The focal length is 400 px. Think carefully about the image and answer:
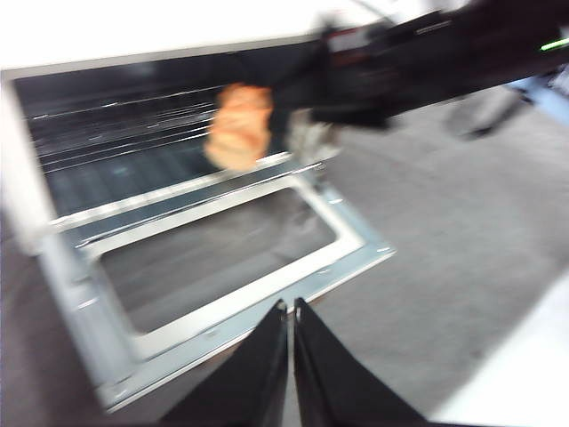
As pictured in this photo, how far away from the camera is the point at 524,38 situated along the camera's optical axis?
0.242 metres

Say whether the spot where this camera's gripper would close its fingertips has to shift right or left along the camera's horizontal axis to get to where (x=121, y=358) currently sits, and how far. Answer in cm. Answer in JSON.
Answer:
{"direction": "left", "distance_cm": 12.2}

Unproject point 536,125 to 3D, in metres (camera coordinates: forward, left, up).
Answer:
(0.788, -0.476, 0.171)

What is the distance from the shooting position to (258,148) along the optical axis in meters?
0.389

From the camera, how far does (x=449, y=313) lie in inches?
17.13

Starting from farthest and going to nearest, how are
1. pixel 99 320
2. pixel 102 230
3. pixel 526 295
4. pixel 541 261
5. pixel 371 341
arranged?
pixel 541 261 → pixel 526 295 → pixel 371 341 → pixel 102 230 → pixel 99 320

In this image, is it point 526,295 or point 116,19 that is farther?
point 526,295

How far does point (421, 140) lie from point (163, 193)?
0.436m

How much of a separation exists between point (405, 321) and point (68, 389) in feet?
1.006

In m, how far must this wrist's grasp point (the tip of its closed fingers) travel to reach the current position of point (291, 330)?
0.077

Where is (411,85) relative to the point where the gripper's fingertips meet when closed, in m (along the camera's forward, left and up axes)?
(0.146, -0.083, 0.115)

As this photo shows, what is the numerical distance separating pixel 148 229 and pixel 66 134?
0.511 ft

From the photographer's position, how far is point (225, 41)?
11.92 inches

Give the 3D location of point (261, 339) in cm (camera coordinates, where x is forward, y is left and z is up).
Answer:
(9.2, 0.7, -2.8)

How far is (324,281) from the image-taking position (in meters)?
0.374

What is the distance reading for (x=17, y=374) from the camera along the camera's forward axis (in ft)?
0.999

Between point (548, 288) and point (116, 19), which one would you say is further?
point (548, 288)

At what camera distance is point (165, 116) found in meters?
0.499

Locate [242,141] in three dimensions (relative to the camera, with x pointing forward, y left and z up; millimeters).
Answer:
(378, 46, 68)

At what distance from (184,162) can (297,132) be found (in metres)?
0.138

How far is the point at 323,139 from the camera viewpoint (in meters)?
0.482

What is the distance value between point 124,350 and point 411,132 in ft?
1.778

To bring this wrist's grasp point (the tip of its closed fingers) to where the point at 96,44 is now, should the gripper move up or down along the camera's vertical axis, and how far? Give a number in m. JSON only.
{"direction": "up", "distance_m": 0.133}

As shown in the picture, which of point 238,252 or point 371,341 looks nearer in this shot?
point 371,341

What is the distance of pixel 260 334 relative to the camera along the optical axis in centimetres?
9.5

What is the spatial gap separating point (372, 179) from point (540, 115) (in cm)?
50.2

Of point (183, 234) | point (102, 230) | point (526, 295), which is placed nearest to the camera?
point (102, 230)
